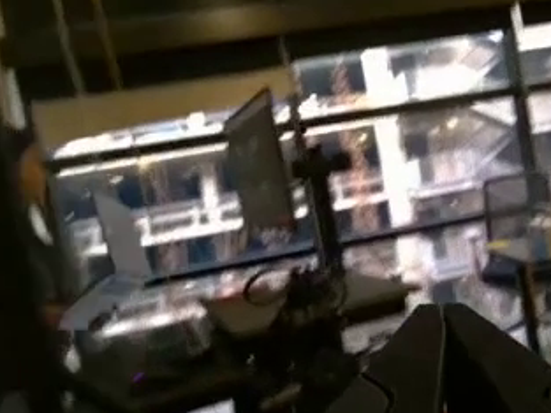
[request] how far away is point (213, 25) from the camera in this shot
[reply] 3.71 meters.
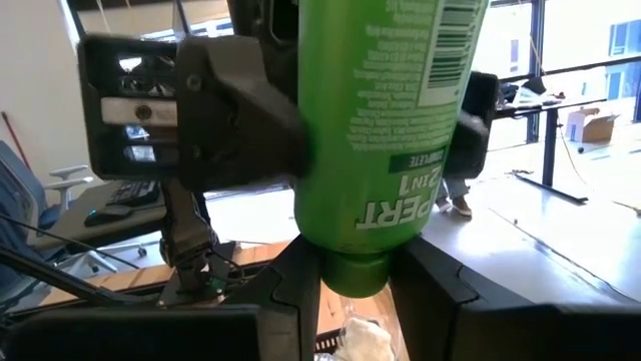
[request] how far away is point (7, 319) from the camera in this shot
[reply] 0.60 meters.
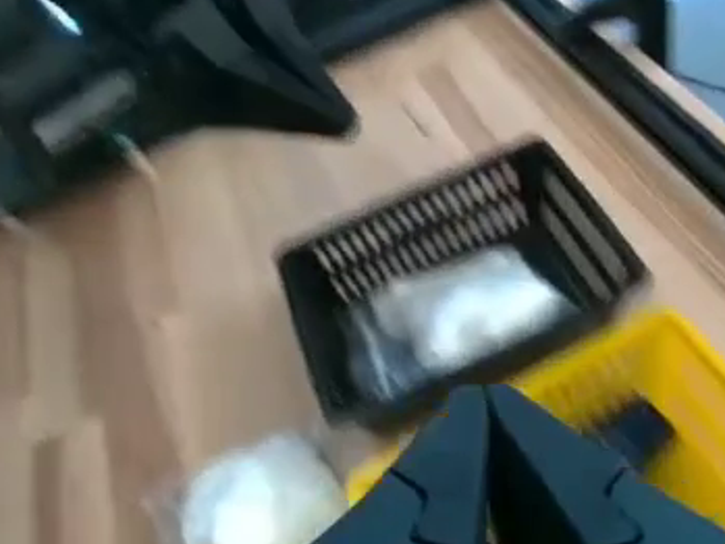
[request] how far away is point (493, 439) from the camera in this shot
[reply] 0.08 meters.
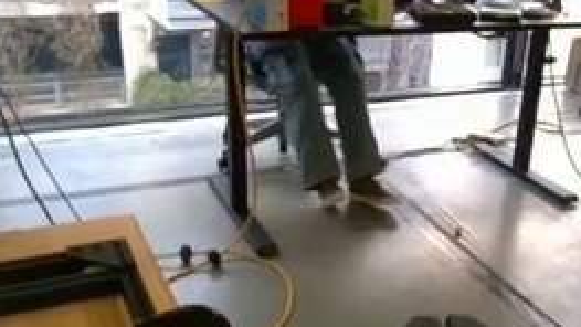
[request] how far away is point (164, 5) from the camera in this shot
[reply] 3.68 meters.
